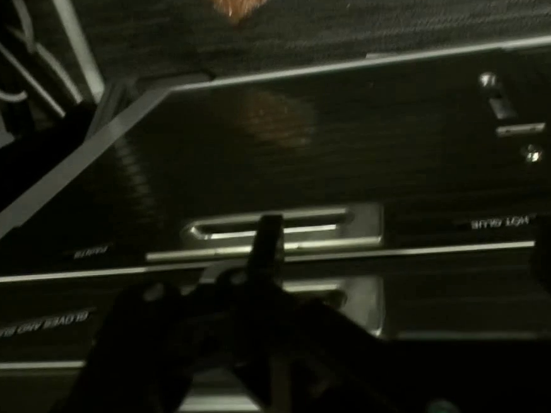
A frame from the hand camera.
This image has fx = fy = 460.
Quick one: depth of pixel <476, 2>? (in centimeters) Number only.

88.7

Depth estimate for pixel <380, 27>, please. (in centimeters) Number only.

95.8

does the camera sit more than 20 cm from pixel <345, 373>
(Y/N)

N

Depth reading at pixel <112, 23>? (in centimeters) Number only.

108.7

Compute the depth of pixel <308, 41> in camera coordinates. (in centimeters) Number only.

100.5

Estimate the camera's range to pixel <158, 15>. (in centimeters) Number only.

105.3

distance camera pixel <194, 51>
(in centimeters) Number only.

107.3

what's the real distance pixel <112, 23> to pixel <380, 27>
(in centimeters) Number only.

59.8

